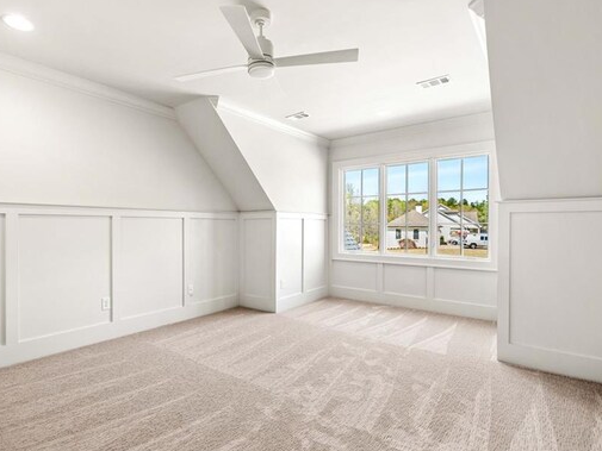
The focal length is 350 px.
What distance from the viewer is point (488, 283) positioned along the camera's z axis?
15.1 feet

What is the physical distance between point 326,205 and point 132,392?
406cm

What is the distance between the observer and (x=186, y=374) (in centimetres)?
276

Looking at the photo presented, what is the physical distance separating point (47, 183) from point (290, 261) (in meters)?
3.11

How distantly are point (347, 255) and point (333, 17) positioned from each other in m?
3.88

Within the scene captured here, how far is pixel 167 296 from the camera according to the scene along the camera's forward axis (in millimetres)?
4075

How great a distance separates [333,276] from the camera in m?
5.83

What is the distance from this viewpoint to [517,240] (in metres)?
3.22

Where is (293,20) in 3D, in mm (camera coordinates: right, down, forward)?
(-57, -1398, 2356)

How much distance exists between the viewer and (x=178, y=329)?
3.90 meters

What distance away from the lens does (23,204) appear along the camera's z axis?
9.26 feet

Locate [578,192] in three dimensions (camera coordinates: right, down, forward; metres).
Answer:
(2.18, -0.27, 2.98)

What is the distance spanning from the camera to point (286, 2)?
7.10 ft

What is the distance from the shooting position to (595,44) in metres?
2.18

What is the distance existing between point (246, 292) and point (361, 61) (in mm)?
3380

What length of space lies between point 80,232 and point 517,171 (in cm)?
397

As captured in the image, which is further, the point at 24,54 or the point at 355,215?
the point at 355,215

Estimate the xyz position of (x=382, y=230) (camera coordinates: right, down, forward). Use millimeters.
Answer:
(1203, 67, 5443)

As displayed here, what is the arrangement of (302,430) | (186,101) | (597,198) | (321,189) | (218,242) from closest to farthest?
(302,430) < (597,198) < (186,101) < (218,242) < (321,189)

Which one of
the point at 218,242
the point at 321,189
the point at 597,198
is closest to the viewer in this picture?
the point at 597,198

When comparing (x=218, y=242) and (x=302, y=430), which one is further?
(x=218, y=242)

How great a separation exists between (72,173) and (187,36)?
1.76 m

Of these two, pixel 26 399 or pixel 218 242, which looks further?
pixel 218 242
